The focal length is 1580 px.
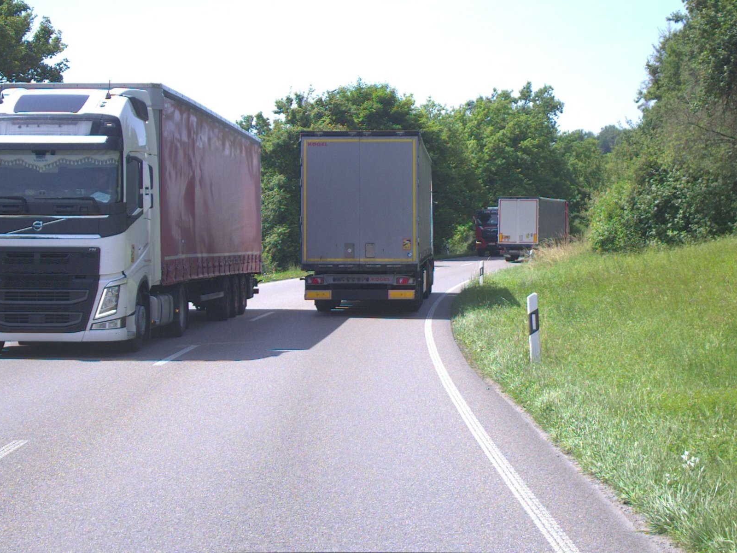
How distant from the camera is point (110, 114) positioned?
23037mm

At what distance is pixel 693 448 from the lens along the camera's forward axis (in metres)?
11.2

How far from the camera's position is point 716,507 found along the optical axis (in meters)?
8.40

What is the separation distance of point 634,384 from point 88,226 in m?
9.32

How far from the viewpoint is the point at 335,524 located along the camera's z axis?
28.9ft

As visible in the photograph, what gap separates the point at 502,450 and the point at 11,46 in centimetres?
2179

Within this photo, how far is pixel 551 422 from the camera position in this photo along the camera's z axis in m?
13.7

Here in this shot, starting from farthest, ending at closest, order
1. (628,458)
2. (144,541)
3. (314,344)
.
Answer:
(314,344)
(628,458)
(144,541)

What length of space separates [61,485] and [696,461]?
408 cm

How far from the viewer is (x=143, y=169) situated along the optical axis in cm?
2280

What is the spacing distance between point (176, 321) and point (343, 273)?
347 inches

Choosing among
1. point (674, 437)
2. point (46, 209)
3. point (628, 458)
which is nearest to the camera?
point (628, 458)

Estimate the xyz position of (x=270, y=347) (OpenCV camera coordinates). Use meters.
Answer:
(-1.49, 1.07, 23.96)

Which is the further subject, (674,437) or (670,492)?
(674,437)

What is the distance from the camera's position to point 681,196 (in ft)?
179

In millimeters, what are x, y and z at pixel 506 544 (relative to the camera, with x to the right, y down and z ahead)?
(721, 1391, 8279)

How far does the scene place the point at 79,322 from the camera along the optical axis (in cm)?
2253

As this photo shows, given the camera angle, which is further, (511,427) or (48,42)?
(48,42)

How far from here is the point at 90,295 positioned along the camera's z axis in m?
22.7

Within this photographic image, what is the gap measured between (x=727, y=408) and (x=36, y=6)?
79.8ft

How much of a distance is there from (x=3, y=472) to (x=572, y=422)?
4.71 m

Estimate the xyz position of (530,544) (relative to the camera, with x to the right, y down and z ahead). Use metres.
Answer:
(0.85, 1.40, 8.31)

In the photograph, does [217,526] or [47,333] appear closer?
[217,526]
